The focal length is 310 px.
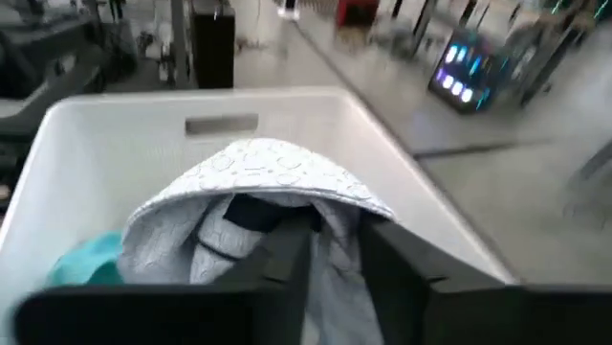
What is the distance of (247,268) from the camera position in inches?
2.51

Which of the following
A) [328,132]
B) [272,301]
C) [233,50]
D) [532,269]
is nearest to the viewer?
[272,301]

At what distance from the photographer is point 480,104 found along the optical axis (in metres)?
2.876

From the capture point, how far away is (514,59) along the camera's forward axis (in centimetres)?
262.1

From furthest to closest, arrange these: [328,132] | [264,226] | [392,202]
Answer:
[328,132]
[392,202]
[264,226]

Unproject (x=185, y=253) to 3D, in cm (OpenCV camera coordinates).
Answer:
(-4.7, 3.2, 12.1)

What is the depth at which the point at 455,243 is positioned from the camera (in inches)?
9.33

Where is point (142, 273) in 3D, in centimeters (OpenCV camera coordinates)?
(-6.1, 3.8, 11.6)

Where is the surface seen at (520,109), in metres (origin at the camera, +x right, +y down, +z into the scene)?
(2.207, -0.629, 3.120)

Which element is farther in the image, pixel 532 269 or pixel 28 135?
pixel 532 269

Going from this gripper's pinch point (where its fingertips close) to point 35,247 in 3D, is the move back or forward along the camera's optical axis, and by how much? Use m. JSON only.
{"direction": "forward", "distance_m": 0.092}

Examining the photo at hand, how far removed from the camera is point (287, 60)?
117.28 inches

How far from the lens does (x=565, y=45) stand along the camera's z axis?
273.9 centimetres

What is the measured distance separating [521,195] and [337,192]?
8.258ft

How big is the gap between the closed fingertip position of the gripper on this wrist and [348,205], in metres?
0.009

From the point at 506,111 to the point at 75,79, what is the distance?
11.574 ft

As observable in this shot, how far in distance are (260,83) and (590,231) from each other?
2539 mm

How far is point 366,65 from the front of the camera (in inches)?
129.09

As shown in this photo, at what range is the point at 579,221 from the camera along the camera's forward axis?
1998 millimetres

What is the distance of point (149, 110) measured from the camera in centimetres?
29.8

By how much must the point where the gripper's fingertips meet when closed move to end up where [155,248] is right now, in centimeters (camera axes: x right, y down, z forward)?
(-6.6, 1.0, 0.6)

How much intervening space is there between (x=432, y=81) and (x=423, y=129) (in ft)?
2.841

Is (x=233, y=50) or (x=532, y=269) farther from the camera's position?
(x=233, y=50)

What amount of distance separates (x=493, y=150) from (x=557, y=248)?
0.915 meters

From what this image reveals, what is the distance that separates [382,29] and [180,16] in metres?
2.988

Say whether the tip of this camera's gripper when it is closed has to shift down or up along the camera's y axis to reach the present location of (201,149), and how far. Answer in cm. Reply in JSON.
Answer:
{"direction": "up", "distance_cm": 4.2}
